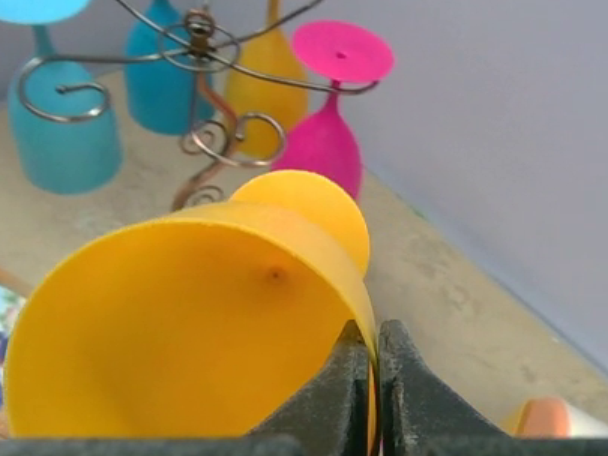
Tell me the distance from the viewpoint to the spot at pixel [15, 36]. (in metres) Answer in a sentence.
Answer: It's about 0.834 meters away.
closer to camera: the spot at pixel [419, 248] or the spot at pixel [215, 3]? Answer in a sentence.
Answer: The spot at pixel [419, 248] is closer to the camera.
Which one is closer up, the spot at pixel [565, 422] or the spot at pixel [134, 195]? Answer in a sentence.
Answer: The nearer one is the spot at pixel [565, 422].
Please tell me the depth of the spot at pixel [415, 287] as seen from the camera. (in metres) Tell me briefly.
Answer: Somewhere near 0.722 meters.
